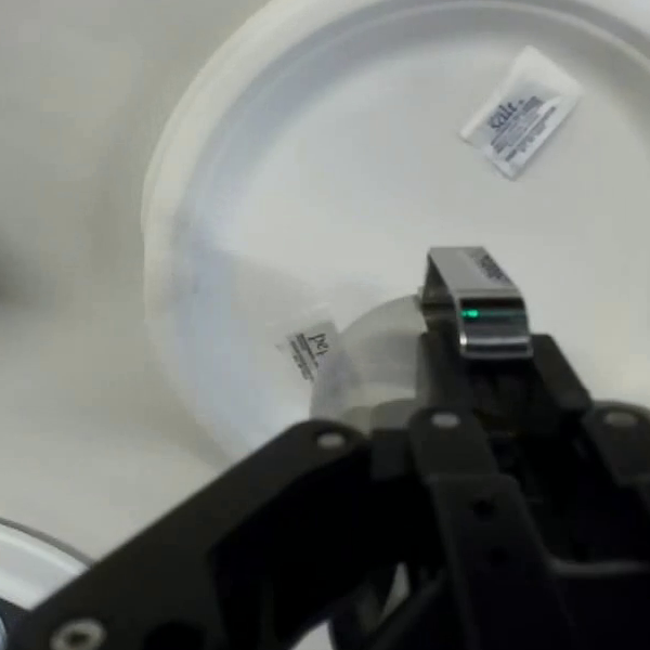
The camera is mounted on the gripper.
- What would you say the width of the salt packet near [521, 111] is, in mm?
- 26 mm
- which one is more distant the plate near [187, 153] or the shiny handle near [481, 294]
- The plate
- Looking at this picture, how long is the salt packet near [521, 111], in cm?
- 3.8 cm
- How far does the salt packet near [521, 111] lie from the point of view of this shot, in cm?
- 26.9 cm
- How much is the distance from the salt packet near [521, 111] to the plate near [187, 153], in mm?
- 113 mm
